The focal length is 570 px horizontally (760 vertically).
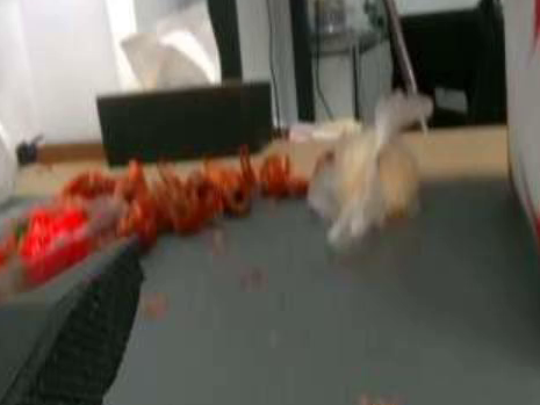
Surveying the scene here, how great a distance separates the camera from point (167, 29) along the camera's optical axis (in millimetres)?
804

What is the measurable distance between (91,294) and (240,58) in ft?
3.25

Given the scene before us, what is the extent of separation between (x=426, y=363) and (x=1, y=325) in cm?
22.0

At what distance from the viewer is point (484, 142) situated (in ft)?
2.25

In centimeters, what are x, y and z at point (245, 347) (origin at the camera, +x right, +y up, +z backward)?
(-1.3, -6.1, -31.6)

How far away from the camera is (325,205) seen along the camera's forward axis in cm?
48.9

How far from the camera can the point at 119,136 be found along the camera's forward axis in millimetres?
828

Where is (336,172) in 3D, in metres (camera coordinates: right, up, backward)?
(0.058, 0.019, -0.488)

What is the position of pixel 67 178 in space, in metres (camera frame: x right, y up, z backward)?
(-0.283, 0.025, -0.828)

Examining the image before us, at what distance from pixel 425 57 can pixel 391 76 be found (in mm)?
174

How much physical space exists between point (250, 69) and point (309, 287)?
32.37 inches

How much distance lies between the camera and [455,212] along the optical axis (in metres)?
0.46

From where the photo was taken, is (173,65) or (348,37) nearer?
(173,65)

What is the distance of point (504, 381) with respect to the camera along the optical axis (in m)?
0.25

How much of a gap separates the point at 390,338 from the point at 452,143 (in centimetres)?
46.0

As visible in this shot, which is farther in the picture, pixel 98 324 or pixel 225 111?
pixel 225 111

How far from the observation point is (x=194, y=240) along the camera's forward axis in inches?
19.22

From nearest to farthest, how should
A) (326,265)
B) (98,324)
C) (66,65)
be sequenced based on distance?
(98,324), (326,265), (66,65)

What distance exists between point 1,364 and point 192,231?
0.43 m

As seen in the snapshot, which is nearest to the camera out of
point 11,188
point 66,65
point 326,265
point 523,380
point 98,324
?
point 98,324

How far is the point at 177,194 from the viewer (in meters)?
0.53

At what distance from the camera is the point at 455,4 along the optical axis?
2.62 meters

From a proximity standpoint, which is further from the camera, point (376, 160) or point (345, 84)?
point (345, 84)
